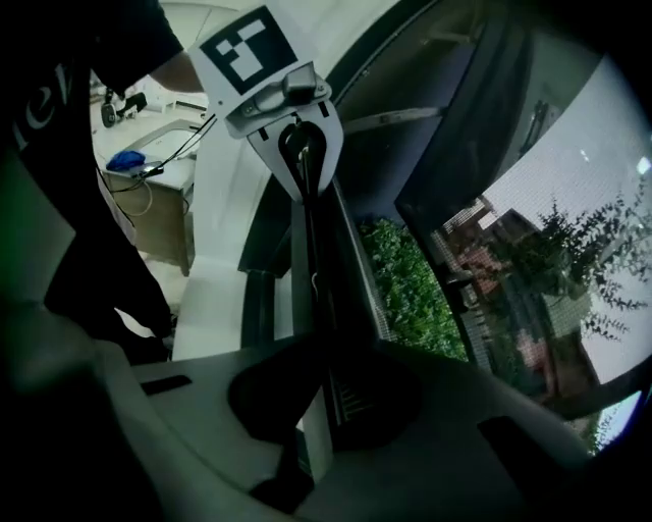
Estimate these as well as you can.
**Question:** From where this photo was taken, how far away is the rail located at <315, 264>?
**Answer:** 14.8 cm.

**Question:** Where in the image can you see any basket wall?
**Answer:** Not in this picture.

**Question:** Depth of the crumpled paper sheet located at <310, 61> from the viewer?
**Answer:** Crumpled paper sheet not found.

